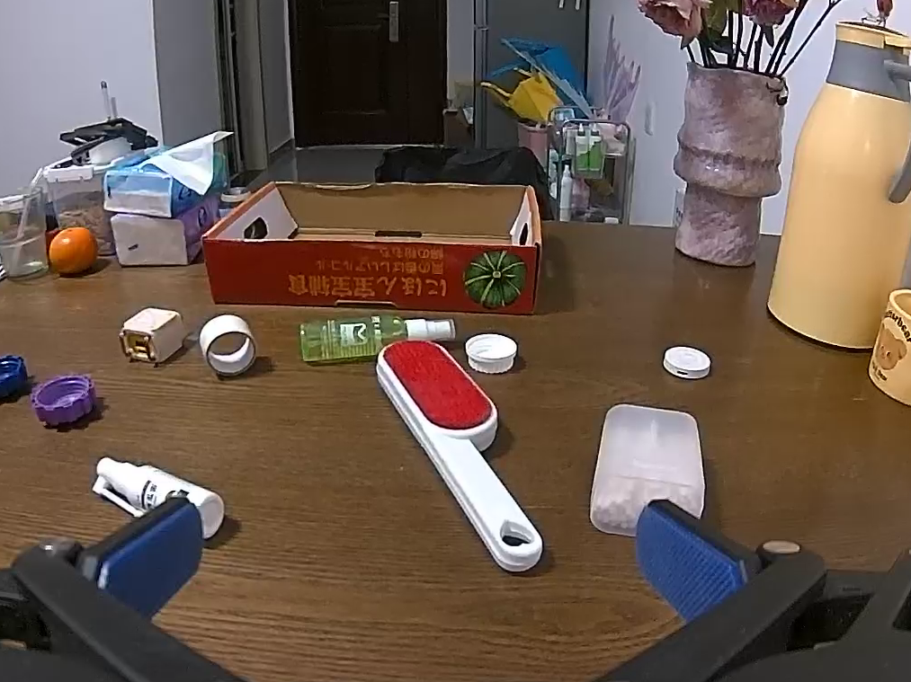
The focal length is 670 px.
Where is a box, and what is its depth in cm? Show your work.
Location: (407, 247)
Edges: (203, 241), (540, 250)
Size in pixels = sqrt((540 - 203)^2 + (250 - 241)^2) = 337 px
True size: about 32.7 cm
Depth = focal length * true size / size in pixels = 670 * 32.7 / 337 = 65.0 cm
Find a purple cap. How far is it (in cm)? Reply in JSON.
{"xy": [67, 397], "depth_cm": 49.9}
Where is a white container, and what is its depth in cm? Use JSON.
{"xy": [647, 458], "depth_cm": 37.6}
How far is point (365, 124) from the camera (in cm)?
495.2
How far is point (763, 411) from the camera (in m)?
0.488
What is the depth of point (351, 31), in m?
4.619
